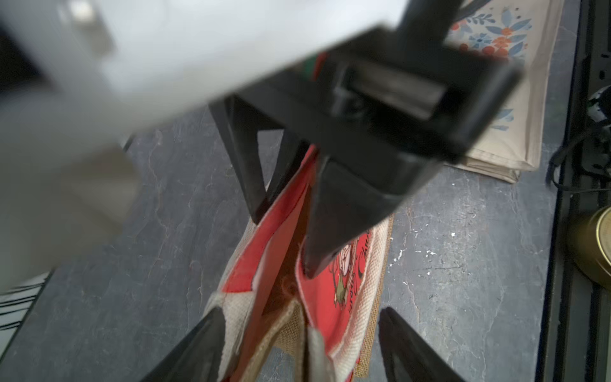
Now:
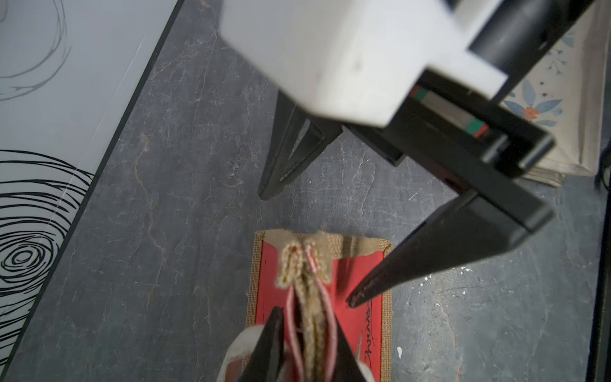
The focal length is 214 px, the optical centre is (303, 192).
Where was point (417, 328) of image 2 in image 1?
[386, 303]
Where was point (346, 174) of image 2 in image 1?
hidden
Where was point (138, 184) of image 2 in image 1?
[150, 172]
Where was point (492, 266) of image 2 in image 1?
[454, 251]
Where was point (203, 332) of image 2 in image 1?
[195, 301]
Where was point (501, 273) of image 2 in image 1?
[461, 257]
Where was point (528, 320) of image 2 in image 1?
[485, 299]
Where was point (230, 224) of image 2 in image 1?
[226, 207]
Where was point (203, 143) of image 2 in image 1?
[208, 139]
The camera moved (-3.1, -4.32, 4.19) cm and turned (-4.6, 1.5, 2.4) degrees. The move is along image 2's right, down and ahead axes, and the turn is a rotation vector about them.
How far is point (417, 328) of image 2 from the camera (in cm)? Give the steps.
In image 1: (386, 303)
Lens distortion: small, but non-square pixels can throw off triangulation
Depth ≈ 26.3 cm
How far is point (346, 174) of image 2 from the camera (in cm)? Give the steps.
In image 1: hidden, so can't triangulate
Depth ≈ 31.1 cm
